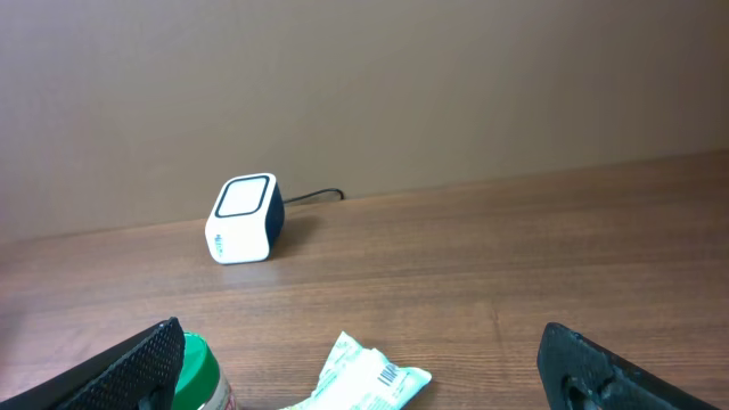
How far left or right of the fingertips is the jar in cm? From here, 10.0 centimeters left.
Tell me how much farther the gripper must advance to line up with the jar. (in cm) About 8.8 centimeters, forward only.
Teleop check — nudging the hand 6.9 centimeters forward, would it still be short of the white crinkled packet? yes
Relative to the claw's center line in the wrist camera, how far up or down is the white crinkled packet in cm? I'd say 15.8 centimeters down.
